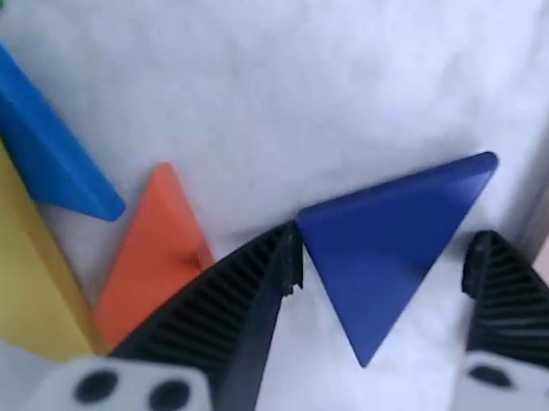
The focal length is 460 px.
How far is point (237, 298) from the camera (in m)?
0.093
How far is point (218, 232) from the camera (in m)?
0.116
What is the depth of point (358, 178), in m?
0.108
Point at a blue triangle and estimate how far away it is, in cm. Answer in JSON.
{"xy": [376, 240], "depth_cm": 10.9}
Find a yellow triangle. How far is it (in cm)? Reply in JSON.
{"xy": [38, 308], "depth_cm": 11.3}
